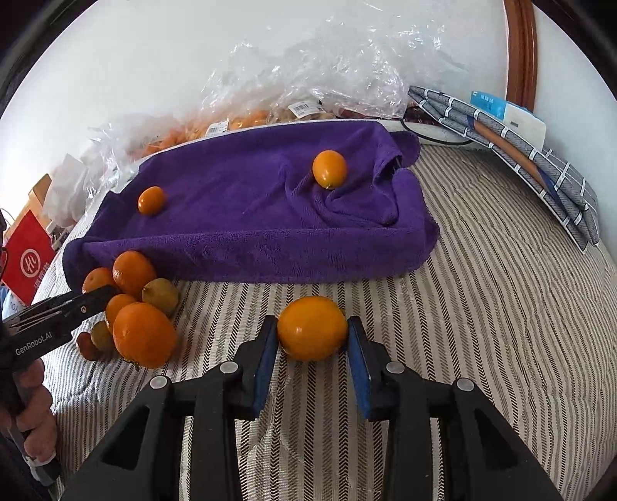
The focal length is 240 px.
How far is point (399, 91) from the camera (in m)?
0.237
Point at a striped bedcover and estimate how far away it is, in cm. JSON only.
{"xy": [482, 308], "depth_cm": 12.1}
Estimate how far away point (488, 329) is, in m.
0.112
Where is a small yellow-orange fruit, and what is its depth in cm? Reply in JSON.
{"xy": [312, 328], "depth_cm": 10.2}
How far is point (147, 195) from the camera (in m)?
0.211
